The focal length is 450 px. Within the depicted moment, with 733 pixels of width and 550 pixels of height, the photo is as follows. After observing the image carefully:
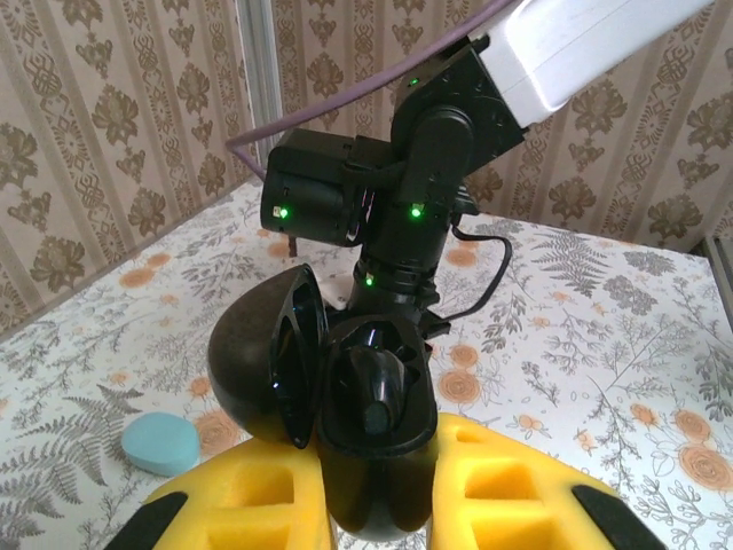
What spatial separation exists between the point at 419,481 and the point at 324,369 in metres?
0.03

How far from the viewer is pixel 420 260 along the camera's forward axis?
0.974ft

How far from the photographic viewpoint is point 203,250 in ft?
1.97

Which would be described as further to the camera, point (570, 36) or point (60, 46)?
point (60, 46)

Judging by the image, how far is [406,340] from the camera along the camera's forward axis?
3.72 inches

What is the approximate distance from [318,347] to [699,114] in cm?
67.2

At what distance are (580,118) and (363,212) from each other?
0.47 m

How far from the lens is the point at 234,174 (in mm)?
797

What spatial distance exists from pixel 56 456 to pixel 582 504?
426 mm

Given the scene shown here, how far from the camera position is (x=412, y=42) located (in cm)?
65.6

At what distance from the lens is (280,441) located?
6.8 cm

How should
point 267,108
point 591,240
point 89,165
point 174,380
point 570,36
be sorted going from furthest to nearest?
point 267,108
point 591,240
point 89,165
point 174,380
point 570,36

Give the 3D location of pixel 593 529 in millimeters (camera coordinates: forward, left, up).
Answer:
(53, -27, -31)

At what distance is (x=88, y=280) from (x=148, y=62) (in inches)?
11.65

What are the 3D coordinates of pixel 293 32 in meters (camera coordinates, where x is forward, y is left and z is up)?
(0.722, 0.125, 0.396)

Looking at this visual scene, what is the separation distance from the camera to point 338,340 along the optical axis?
9.4 centimetres

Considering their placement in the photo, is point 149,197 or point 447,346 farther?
point 149,197

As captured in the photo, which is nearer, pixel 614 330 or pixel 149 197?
pixel 614 330

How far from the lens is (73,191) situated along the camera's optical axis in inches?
20.96

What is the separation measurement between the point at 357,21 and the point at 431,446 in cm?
73.1

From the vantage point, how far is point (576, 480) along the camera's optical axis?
6.3 cm

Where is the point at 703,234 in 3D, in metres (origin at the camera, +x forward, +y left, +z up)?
(0.635, -0.480, 0.060)

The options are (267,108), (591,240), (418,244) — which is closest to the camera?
(418,244)
